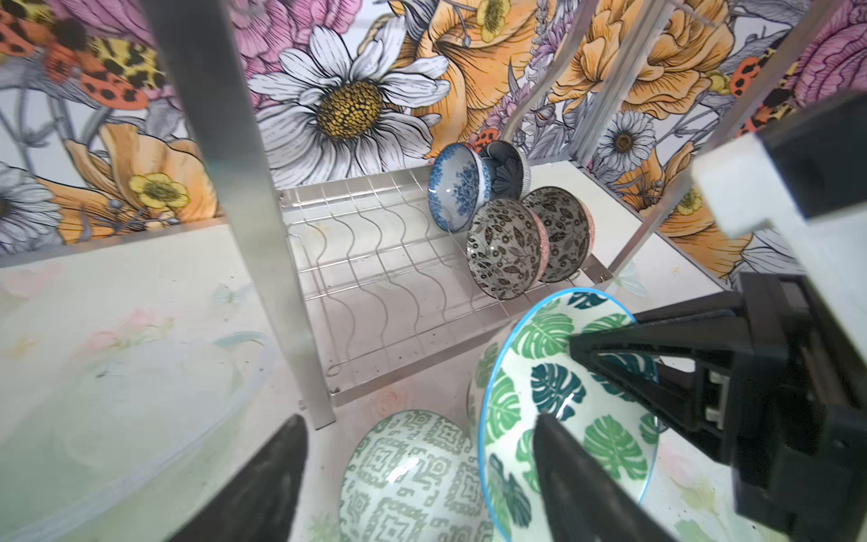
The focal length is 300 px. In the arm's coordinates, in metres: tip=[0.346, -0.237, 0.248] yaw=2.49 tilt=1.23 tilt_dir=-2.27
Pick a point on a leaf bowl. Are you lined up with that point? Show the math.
Leaf bowl: at (529, 357)
Going straight down, the gripper lands at: (388, 524)
Error right in the picture ~ 0.078 m
Error up in the picture ~ 0.062 m
Picture right, in the arm's axes = (cos(yaw), sin(yaw)) = (cos(2.49), sin(2.49)) = (-0.795, 0.606)
Picture up, in the arm's axes = (-sin(yaw), cos(yaw)) = (-0.606, -0.795)
Move = error right * picture right + error up * picture up = 0.078 * (-0.795, 0.606) + 0.062 * (-0.606, -0.795) = (-0.100, -0.002) m
New position = tip + move = (0.346, -0.237) + (-0.100, -0.002) = (0.246, -0.239) m
Length of the move = sqrt((-0.100)**2 + (-0.002)**2) = 0.100 m
Lined up (within 0.02 m)? 0.100 >= 0.02, so no
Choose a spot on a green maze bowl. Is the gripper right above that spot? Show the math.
Green maze bowl: at (407, 479)
Going straight down, the gripper lands at: (388, 524)
Error right in the picture ~ 0.016 m
Error up in the picture ~ 0.031 m
Picture right, in the arm's axes = (cos(yaw), sin(yaw)) = (cos(2.49), sin(2.49)) = (-0.795, 0.606)
Picture up, in the arm's axes = (-sin(yaw), cos(yaw)) = (-0.606, -0.795)
Move = error right * picture right + error up * picture up = 0.016 * (-0.795, 0.606) + 0.031 * (-0.606, -0.795) = (-0.032, -0.015) m
New position = tip + move = (0.346, -0.237) + (-0.032, -0.015) = (0.314, -0.252) m
Length of the move = sqrt((-0.032)**2 + (-0.015)**2) = 0.035 m
Lined up (within 0.02 m)? 0.035 >= 0.02, so no
